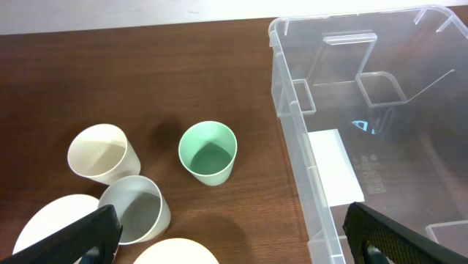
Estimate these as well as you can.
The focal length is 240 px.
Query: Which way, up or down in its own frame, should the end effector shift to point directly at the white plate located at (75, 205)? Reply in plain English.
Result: For pointing at the white plate located at (75, 205), the required vertical shift in the gripper's own frame is down.
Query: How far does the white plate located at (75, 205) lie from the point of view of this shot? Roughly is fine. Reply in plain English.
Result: From where the picture was taken, the white plate located at (75, 205) is about 13 in away.
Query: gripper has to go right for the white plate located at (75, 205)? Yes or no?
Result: no
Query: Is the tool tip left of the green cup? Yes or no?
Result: no
